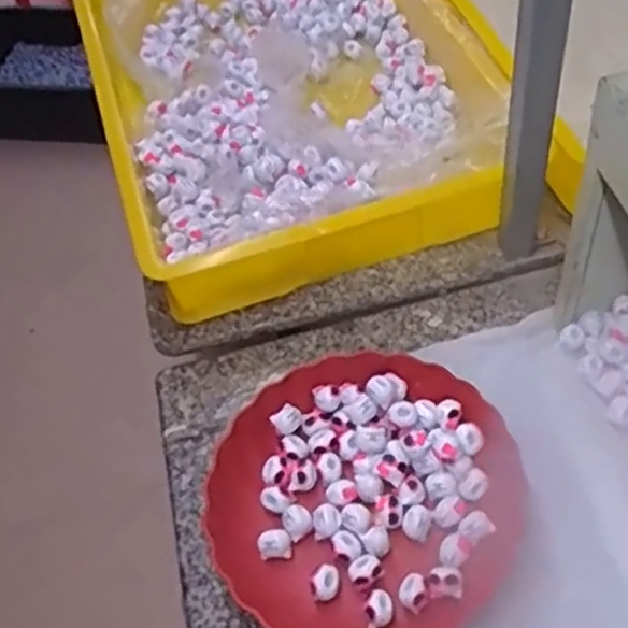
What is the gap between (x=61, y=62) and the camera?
263.5cm

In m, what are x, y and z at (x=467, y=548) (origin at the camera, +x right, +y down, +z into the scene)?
(0.121, 0.185, 0.612)

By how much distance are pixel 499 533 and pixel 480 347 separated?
0.19 metres

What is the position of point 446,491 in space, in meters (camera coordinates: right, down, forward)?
(0.110, 0.147, 0.640)

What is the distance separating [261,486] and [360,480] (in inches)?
3.31

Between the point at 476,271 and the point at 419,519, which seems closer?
the point at 419,519

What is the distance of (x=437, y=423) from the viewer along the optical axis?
2.181ft

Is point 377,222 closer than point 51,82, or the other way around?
point 377,222

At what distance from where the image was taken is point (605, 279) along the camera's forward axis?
661 mm

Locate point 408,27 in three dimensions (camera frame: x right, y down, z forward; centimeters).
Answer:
(12.1, -36.8, 99.1)

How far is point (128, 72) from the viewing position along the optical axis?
1.01 m

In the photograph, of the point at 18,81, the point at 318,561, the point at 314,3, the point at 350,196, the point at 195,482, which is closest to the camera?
the point at 318,561

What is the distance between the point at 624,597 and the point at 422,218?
38.4cm

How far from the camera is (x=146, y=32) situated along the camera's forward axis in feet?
3.49

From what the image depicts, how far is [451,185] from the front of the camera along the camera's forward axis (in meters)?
0.74

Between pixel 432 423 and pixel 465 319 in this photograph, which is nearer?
pixel 432 423

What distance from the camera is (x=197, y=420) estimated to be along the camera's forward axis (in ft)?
2.40

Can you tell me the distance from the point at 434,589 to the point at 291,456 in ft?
0.54

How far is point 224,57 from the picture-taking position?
99.8 centimetres

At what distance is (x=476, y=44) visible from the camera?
83.2cm

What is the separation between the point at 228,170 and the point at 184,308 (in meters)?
0.17

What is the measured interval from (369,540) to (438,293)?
27.5 cm

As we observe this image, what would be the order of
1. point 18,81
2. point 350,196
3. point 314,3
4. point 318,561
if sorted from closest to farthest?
point 318,561 → point 350,196 → point 314,3 → point 18,81
